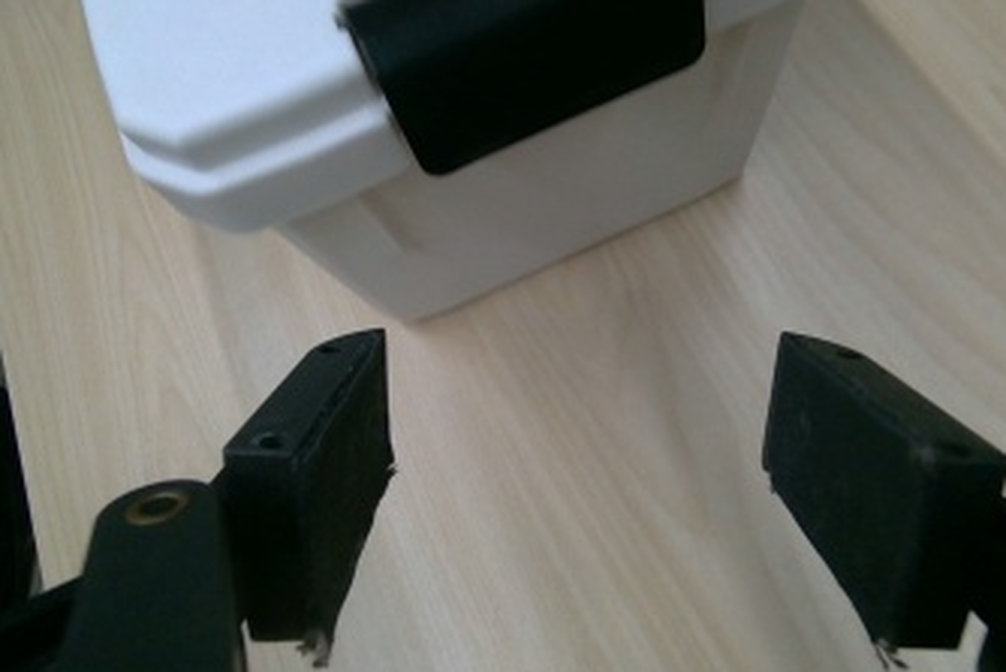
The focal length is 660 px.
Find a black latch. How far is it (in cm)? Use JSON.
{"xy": [504, 46], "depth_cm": 12.3}
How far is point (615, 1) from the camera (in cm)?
12.3
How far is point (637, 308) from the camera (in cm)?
25.3
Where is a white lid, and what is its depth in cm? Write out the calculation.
Location: (245, 100)
Endpoints: (109, 96), (381, 96)
Span in pixels = 381 - 109 = 272 px
Actual span ≈ 5.4 cm
Depth = focal length × actual span / span in pixels = 660 × 5.4 / 272 = 13.1 cm
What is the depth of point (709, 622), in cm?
21.7
